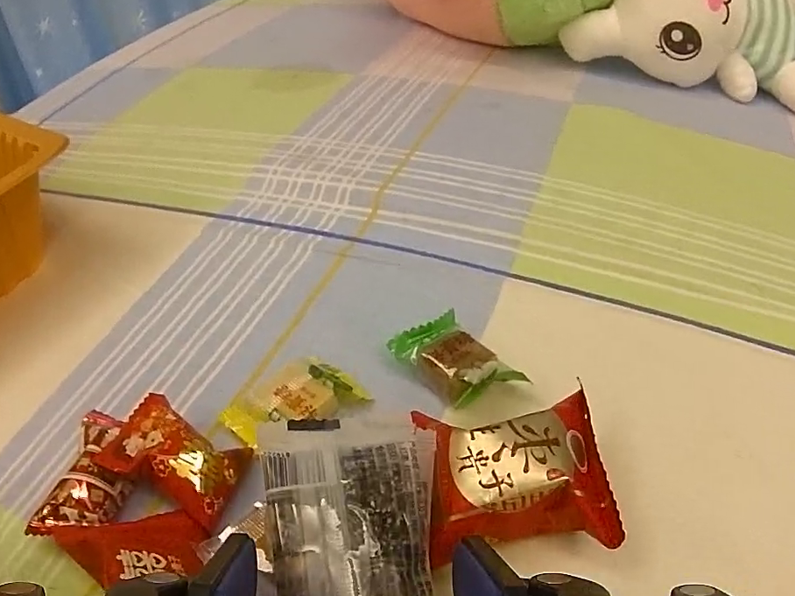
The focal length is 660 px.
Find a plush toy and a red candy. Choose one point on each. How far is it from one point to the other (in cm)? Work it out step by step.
Plush toy: pixel (692, 14), depth ~ 32.3 cm
Red candy: pixel (522, 476), depth ~ 16.8 cm
Difference in the image plane ~ 31.3 cm
Depth difference = 32.3 - 16.8 = 15.5 cm
Distance = sqrt(difference in the image plane**2 + depth difference**2) = sqrt(31.3**2 + 15.5**2) = 34.9 cm
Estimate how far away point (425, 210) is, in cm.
29.6
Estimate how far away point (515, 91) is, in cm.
37.5
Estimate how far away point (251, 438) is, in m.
0.217
